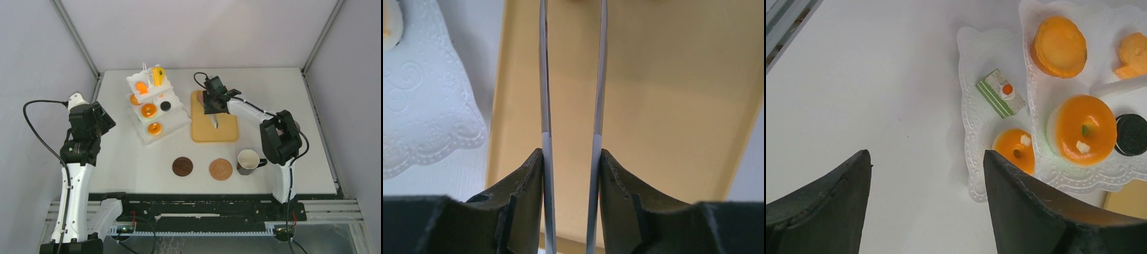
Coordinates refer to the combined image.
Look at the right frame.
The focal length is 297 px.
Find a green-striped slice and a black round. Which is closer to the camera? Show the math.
Green-striped slice: at (1002, 93), depth ≈ 39.8 cm
Black round: at (1133, 134), depth ≈ 31.5 cm
Comparison: 31.5 < 39.8
Closer: black round
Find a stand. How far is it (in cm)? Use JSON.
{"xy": [982, 58], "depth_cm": 42.6}
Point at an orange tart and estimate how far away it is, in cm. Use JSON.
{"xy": [1080, 129], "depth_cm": 27.8}
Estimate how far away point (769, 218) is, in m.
0.07
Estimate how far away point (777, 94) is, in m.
0.38
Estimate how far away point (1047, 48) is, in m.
0.28
